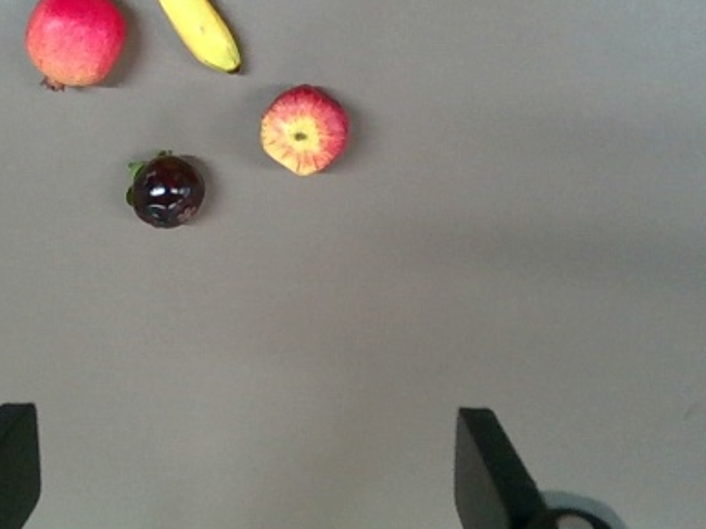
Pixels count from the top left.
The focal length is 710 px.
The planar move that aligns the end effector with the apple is 0.8 inches right and 2.6 inches up.
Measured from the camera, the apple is 21.1 inches away.
